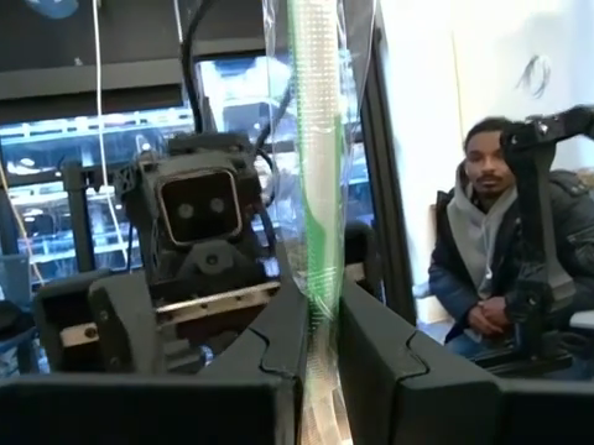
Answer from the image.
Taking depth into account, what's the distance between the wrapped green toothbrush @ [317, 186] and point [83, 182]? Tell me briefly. About 1.156 m, straight-line.
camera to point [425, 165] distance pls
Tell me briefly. Close to 2.878 m.
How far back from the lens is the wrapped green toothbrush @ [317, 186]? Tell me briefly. Roughly 0.085 m.
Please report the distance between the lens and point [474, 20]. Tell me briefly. About 2.871 m.
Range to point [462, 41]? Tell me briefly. Depth: 2.881 m.
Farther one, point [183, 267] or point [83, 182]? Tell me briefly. It would be point [83, 182].
